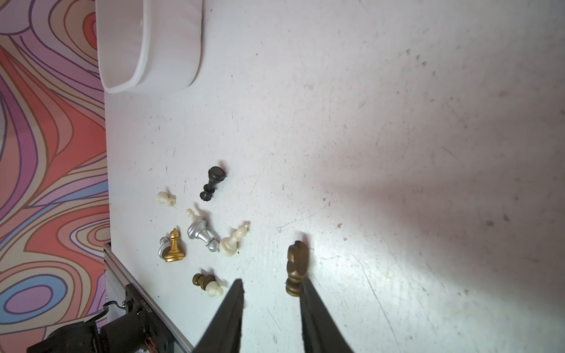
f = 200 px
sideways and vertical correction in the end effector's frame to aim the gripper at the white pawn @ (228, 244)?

Move 4.8 centimeters to the left and 6.5 centimeters down.

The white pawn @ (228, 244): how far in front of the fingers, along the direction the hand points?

About 9.3 centimeters.

